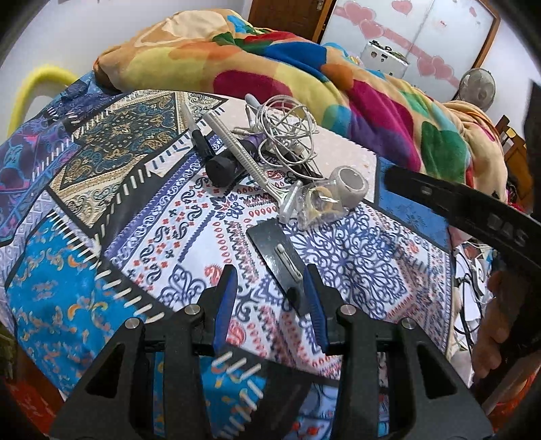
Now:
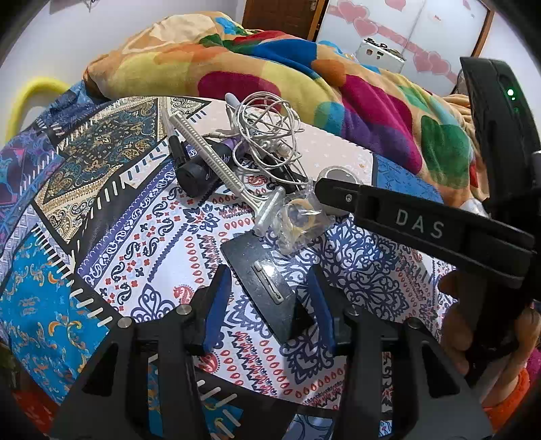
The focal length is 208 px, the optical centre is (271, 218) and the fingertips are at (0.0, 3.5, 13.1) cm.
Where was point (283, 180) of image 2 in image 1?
[302, 175]
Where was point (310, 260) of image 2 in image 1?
[323, 246]
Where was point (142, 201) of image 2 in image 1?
[169, 189]
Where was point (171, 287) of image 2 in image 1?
[202, 267]
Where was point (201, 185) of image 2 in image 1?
[230, 177]
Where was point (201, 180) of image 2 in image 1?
[231, 172]
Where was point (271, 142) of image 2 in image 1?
[291, 141]
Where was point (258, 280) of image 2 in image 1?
[280, 261]
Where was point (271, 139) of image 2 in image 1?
[291, 139]
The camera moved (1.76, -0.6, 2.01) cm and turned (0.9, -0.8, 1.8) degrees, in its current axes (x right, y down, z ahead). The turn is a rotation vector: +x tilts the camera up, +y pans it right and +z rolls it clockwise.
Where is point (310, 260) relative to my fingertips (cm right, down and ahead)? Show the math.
In image 1: (323, 246)
Lens distortion: small
With the camera's turn undone = (323, 246) rotated by (-0.9, 0.8, -1.8) degrees = (327, 248)
Shift in x = 327 − 310 = 17 px
Pixels from centre = 327 − 271 = 56 px
Depth = (focal length × move right − pixels from centre × move ahead) / shift = (208 × 1.76 − 56 × 2.01) / 17 = (366.08 − 112.56) / 17 = 253.52 / 17 = 14.9 cm
Right of the camera = (x − centre x) × depth / focal length = (310 − 271) × 14.9 / 208 = 2.8 cm
Down from the camera = (y − centre y) × depth / focal length = (260 − 218) × 14.9 / 208 = 3.0 cm
Offset = (right, down, depth) − fingertips = (2.8, 3.0, 14.9) − (0.0, 3.5, 13.1) = (2.8, -0.5, 1.8) cm
Would closing now pinch that exact spot? no
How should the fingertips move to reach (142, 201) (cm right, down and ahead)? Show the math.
In image 1: (169, 189)
Lens distortion: too large to triangulate
Depth by eye ≈ 14.1 cm
Right of the camera ≈ -10.1 cm
Down from the camera ≈ -1.3 cm
Offset = (right, down, depth) − fingertips = (-10.1, -1.3, 14.1) − (0.0, 3.5, 13.1) = (-10.1, -4.8, 1.0) cm
Would closing now pinch that exact spot? no
